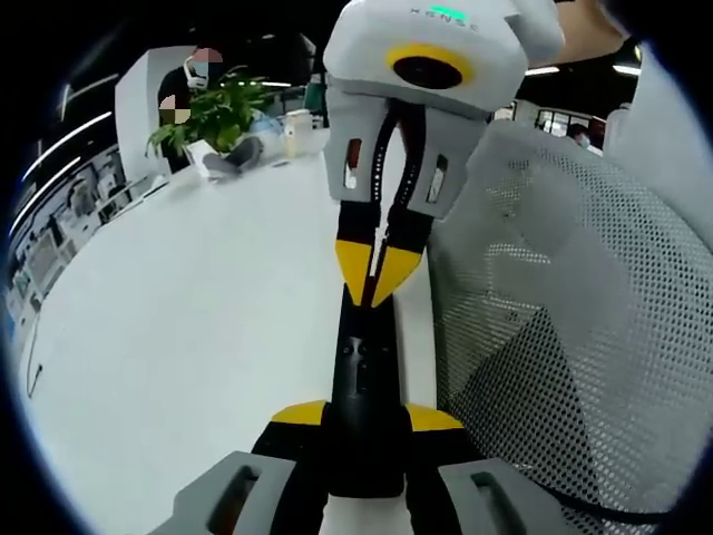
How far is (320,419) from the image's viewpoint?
0.300ft

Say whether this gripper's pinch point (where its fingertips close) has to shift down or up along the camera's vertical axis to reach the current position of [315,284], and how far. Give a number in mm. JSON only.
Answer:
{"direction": "up", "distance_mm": 55}

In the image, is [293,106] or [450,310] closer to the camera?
[450,310]

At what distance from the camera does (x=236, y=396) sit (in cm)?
12.8

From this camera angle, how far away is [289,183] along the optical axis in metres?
0.405

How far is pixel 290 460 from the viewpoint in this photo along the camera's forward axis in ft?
0.197

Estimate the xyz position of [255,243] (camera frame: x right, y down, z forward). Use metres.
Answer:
(-0.135, -0.055, 0.253)

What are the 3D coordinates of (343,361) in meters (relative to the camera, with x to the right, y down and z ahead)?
(-0.015, 0.043, 0.135)

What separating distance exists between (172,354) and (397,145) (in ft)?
2.728

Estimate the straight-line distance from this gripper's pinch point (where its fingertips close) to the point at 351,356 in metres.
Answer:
0.019

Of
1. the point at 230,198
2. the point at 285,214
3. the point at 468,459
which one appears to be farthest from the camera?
the point at 230,198

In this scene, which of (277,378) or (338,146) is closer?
(338,146)

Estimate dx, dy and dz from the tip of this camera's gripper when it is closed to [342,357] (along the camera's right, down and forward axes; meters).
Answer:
(-0.014, -0.010, 0.014)

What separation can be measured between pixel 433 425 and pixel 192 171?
3.674ft

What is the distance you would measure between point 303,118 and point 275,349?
1.947ft

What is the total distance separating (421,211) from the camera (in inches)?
4.68

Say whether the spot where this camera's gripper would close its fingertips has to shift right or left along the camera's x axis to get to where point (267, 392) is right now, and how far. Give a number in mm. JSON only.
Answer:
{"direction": "left", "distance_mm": 63}

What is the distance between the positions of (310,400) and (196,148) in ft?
2.367

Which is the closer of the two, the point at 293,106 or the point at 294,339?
the point at 294,339

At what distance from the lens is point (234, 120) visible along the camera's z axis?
0.427 meters

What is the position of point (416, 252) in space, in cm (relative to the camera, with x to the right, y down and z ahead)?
(2.6, -2.1, 13.1)

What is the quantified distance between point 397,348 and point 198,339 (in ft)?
0.529

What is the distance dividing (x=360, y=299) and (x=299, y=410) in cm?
8.1

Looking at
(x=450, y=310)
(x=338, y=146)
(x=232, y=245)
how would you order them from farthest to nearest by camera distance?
(x=232, y=245) > (x=450, y=310) > (x=338, y=146)

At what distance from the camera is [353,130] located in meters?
0.097

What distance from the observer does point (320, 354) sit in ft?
0.509

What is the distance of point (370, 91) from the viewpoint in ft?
0.263
